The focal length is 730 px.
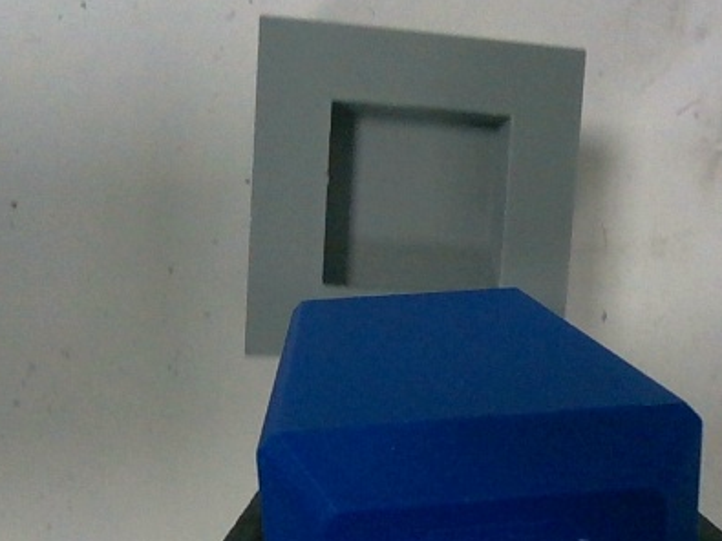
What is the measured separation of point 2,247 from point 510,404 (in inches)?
9.49

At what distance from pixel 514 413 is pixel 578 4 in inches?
10.13

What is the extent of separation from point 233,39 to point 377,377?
217mm

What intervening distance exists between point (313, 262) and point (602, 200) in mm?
147

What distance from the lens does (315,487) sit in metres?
0.07

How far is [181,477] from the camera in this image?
275 millimetres

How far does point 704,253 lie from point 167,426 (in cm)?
22.7

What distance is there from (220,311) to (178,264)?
0.077ft

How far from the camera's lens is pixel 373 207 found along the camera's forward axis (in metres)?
0.21

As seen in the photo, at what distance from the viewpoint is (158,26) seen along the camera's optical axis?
0.888ft

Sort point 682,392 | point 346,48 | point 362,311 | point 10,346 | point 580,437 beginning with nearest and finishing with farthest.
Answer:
point 580,437 < point 362,311 < point 346,48 < point 10,346 < point 682,392

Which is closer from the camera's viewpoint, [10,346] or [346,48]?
[346,48]

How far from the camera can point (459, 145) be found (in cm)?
21.6

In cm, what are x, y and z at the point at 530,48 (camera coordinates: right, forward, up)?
(4.7, 20.4, 6.1)

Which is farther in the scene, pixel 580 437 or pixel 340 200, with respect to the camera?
pixel 340 200

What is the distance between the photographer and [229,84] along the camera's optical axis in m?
0.27

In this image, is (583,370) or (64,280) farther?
(64,280)

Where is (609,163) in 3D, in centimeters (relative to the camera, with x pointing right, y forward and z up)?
(9.9, 29.2, 4.2)

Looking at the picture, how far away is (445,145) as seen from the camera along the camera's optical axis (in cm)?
21.6

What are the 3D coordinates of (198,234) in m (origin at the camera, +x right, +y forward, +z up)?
(-0.060, 0.274, 0.013)

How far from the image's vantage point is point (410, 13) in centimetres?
28.2

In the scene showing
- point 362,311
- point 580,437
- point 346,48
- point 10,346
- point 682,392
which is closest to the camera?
point 580,437

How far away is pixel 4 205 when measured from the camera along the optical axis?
0.870 ft
